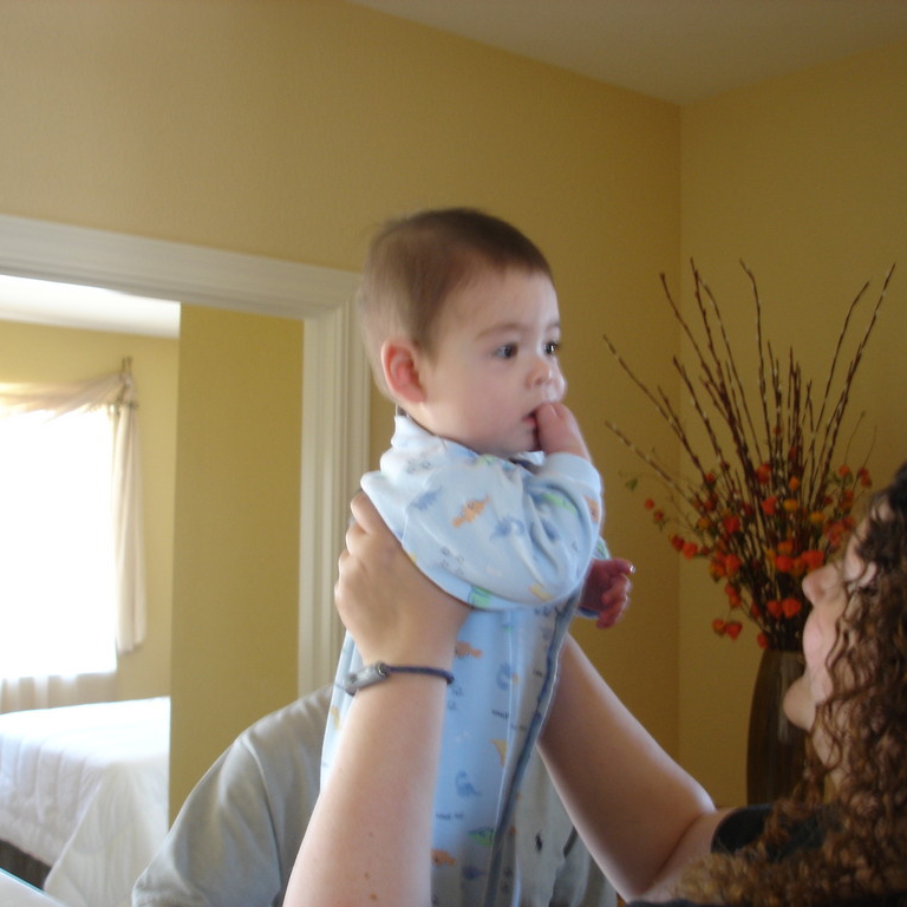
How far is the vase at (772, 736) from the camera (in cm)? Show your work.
Edges: (776, 650), (775, 800)
Actual size: about 35.3 cm
Size in pixels = sqrt((776 - 775)^2 + (800 - 650)^2) = 150 px
Focal length: about 1080 px
Depth = focal length * actual size / size in pixels = 1080 * 35.3 / 150 = 254.2 cm
